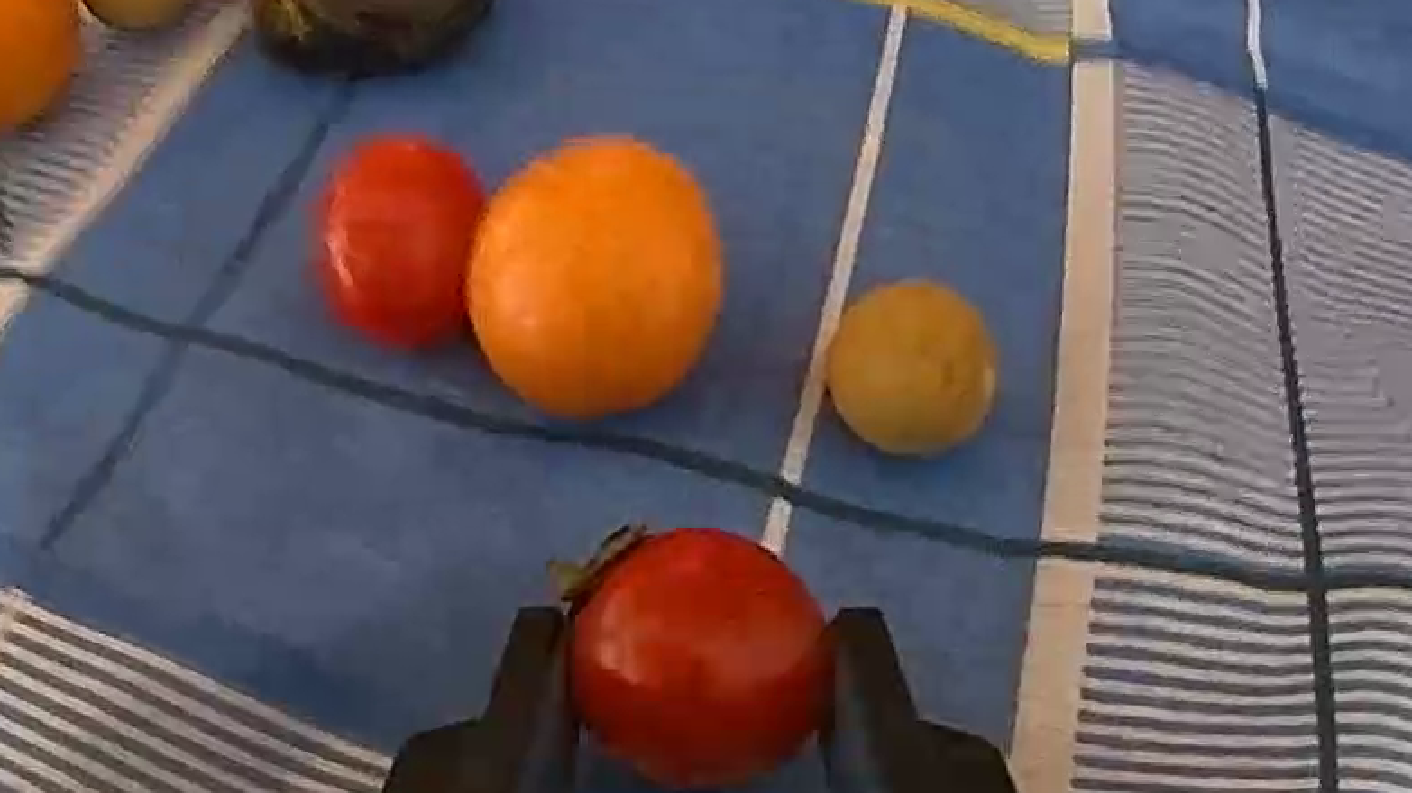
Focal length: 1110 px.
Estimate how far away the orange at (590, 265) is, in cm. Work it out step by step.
True span ≈ 3.7 cm
Opposite edges: (552, 151), (637, 406)
Span in the image = √((637 − 552)² + (406 − 151)²) = 269 px
Distance = focal length × true span / span in the image = 1110 × 3.7 / 269 = 15.3 cm
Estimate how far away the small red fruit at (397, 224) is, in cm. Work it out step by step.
True span ≈ 3.1 cm
Opposite edges: (377, 339), (413, 135)
Span in the image = √((413 − 377)² + (339 − 135)²) = 207 px
Distance = focal length × true span / span in the image = 1110 × 3.1 / 207 = 16.6 cm
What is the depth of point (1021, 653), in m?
0.136
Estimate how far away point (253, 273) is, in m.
0.170
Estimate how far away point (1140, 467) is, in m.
0.152
